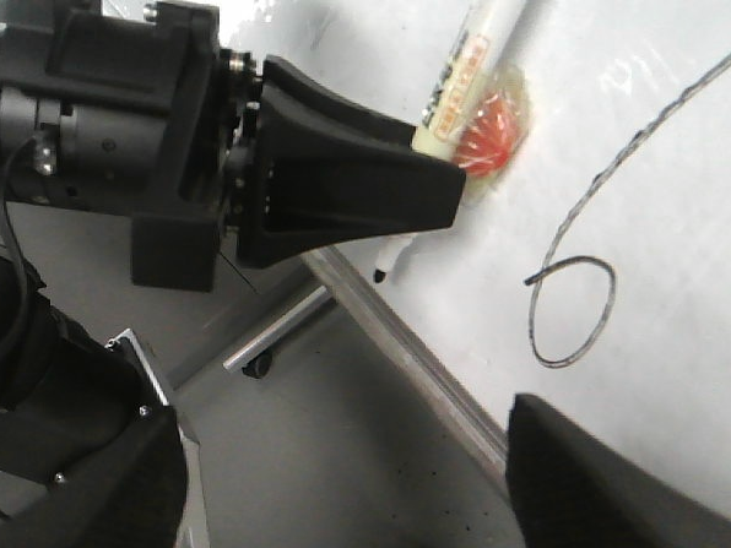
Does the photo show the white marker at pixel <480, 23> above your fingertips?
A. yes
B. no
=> A
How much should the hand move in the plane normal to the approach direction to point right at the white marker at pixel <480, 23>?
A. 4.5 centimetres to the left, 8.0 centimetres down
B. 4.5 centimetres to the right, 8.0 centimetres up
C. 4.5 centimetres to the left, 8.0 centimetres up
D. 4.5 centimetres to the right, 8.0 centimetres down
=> B
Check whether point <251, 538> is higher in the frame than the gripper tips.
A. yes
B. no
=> B
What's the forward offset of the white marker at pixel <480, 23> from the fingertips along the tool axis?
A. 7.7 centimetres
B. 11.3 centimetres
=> B
